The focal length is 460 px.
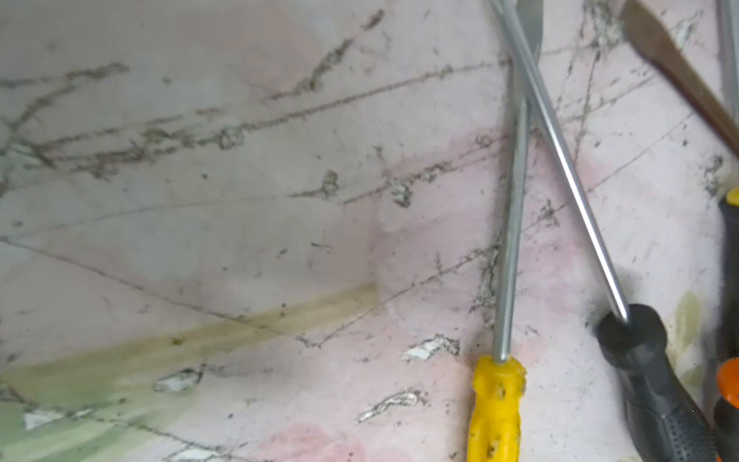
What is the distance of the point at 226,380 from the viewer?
0.12m

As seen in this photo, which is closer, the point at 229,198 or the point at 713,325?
the point at 229,198

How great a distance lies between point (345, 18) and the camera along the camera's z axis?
11.2 cm

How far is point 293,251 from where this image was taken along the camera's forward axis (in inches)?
4.73

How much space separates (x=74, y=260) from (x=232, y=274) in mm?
31

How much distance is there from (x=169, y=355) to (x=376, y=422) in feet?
0.19

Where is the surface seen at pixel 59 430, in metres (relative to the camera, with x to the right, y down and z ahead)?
(-0.071, 0.045, 0.118)

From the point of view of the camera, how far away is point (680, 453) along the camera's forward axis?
13.4cm

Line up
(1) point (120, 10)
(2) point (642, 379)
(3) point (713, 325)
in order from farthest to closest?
1. (3) point (713, 325)
2. (2) point (642, 379)
3. (1) point (120, 10)

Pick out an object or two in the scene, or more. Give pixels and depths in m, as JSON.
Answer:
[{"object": "black-handled screwdriver", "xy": [654, 398], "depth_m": 0.130}, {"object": "bench", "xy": [89, 244], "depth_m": 0.112}, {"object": "yellow screwdriver", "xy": [490, 457], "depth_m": 0.130}]

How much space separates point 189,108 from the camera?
11.0 cm

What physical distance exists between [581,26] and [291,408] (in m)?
0.12

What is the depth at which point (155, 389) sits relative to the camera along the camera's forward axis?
0.12 metres

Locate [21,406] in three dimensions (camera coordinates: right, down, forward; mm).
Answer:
(-76, 38, 116)

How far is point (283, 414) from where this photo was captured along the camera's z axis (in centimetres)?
12.9

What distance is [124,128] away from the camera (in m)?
0.11

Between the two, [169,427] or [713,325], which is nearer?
[169,427]
